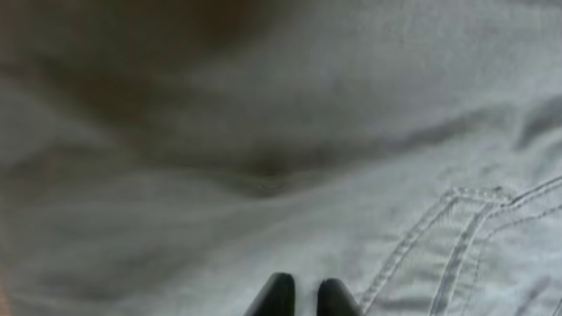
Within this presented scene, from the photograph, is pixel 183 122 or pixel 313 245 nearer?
pixel 183 122

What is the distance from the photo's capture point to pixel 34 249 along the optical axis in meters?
0.150

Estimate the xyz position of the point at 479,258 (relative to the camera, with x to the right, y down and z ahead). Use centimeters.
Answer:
(8.2, 4.2, 17.2)

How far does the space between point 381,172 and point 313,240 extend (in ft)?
0.117

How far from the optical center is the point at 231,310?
16.4cm

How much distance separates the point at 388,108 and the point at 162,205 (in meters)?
0.082

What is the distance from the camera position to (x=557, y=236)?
17.2 cm

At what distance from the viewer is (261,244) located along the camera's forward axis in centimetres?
15.6

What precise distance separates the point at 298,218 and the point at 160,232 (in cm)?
4.8

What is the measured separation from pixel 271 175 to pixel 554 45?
0.102m

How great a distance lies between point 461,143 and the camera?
0.484ft

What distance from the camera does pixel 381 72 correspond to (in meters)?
0.132

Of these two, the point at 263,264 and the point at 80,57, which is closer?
the point at 80,57

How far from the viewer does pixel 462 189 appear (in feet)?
0.515

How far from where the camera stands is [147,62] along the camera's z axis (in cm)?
12.6

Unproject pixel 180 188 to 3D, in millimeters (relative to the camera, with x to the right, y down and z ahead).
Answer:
(-33, 10, 146)

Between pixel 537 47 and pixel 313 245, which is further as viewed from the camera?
pixel 313 245

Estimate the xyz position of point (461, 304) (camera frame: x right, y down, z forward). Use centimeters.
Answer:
(7.7, 6.3, 17.9)

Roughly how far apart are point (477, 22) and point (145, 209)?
0.123 meters

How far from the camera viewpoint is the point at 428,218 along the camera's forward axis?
0.160 metres

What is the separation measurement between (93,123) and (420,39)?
10.4 cm
